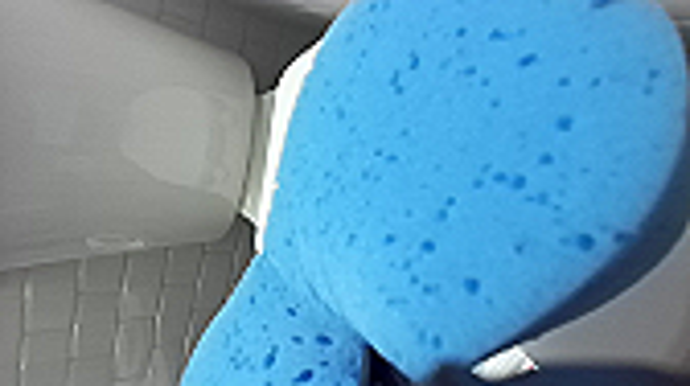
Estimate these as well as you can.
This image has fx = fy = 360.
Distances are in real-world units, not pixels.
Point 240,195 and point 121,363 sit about 21.5 inches from each other.
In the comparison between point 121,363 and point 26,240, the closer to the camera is point 26,240.
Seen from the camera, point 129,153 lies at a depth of 19.5 inches.
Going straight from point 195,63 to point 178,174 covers 6.7 inches.
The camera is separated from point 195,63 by 21.3 inches.
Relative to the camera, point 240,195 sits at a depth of 24.6 inches.
